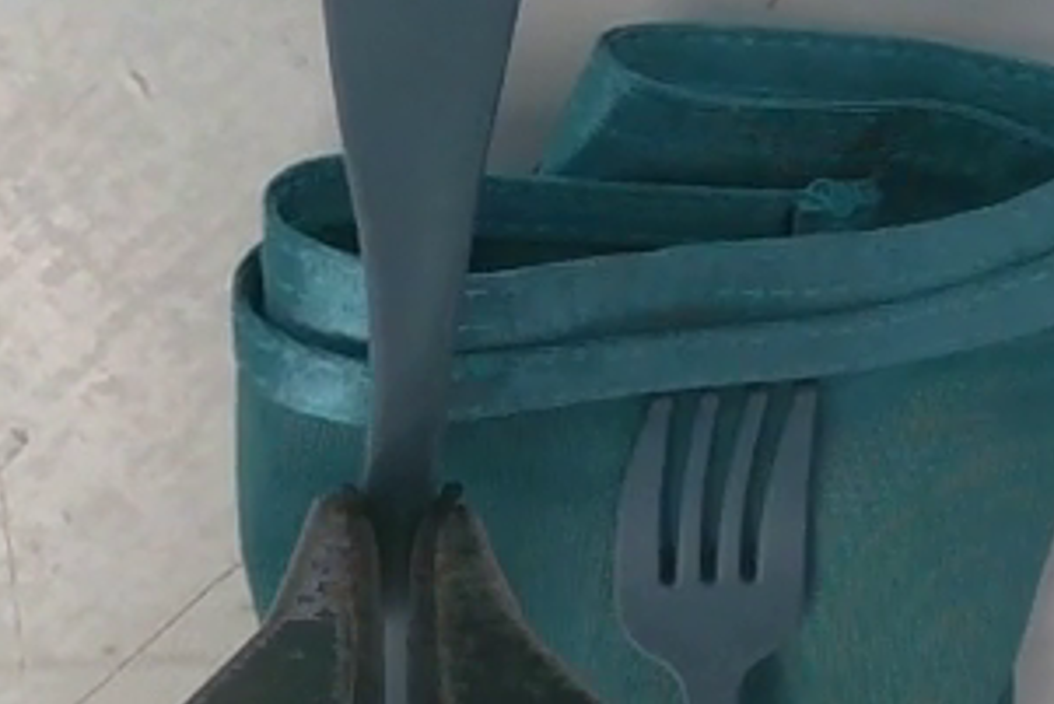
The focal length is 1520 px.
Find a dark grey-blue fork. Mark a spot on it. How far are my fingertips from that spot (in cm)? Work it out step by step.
Where the fingertips would meet: pixel (399, 526), depth ~ 14.9 cm
Dark grey-blue fork: pixel (716, 530), depth ~ 17.6 cm
Forward = object depth - fingertip depth = 17.6 - 14.9 = 2.7 cm
Right of the fingertips ~ 3.6 cm
Down from the fingertips ~ 0.4 cm
Total distance = sqrt(forward**2 + right**2 + down**2) = sqrt(2.7**2 + 3.6**2 + 0.4**2) = 4.5 cm
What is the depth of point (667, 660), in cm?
18.4
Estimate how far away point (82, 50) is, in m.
0.173
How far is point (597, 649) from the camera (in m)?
0.184
